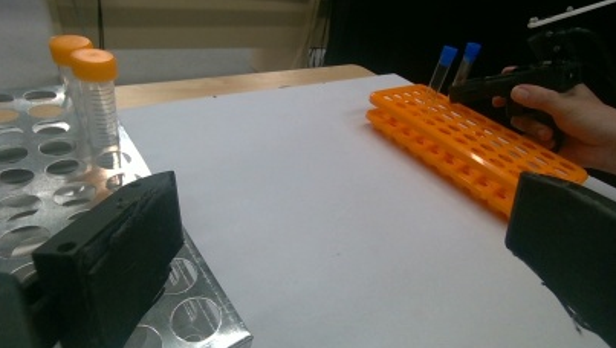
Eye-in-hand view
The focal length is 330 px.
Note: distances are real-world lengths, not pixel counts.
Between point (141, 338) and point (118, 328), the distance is 3 inches.
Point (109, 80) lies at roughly 7 inches from the camera.
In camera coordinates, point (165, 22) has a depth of 57 inches.
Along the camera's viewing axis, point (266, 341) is 8 inches out.
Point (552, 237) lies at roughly 3 inches from the camera.
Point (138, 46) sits 56 inches from the camera.
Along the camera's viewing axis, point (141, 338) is 5 inches out.
